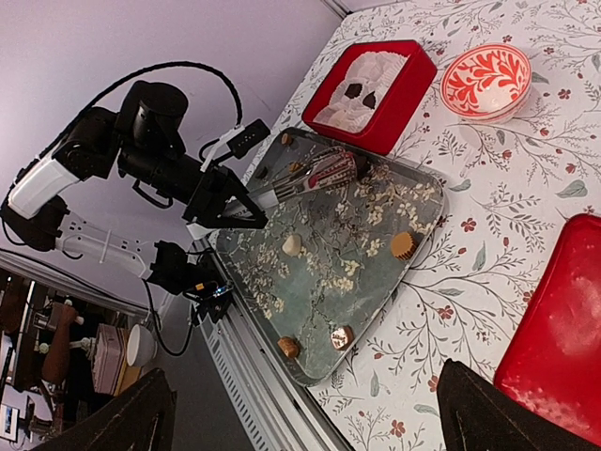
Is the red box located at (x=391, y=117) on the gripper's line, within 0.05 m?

No.

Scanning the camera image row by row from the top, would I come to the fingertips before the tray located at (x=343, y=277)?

No.

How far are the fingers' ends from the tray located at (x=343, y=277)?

0.318 m.

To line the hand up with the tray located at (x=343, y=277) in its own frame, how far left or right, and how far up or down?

0.052 m right, 0.148 m down.

